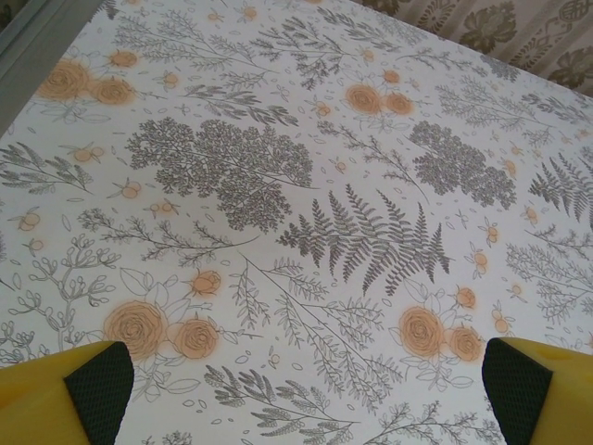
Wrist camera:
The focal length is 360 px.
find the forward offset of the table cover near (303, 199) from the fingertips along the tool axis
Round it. Looks like 22 centimetres.
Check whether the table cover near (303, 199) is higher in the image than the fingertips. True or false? True.
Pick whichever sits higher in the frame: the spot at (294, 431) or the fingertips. The fingertips are higher in the frame.
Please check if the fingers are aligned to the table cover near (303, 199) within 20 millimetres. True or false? false
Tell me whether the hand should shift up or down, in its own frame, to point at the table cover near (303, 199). It's down.
